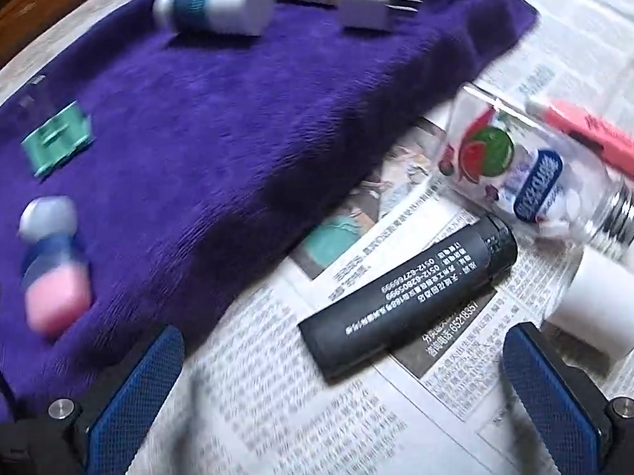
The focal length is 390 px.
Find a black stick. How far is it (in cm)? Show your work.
Location: (407, 296)
Edge pixels: (396, 267), (431, 327)
Size in the image = sqrt((431 - 396)^2 + (327 - 267)^2) = 69 px
Physical size ≈ 2.3 cm
Depth = focal length * physical size / size in the image = 390 * 2.3 / 69 = 13.0 cm
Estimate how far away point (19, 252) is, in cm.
15.3
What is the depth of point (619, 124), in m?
0.162
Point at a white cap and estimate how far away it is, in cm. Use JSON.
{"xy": [604, 310], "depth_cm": 9.5}
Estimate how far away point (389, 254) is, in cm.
13.9
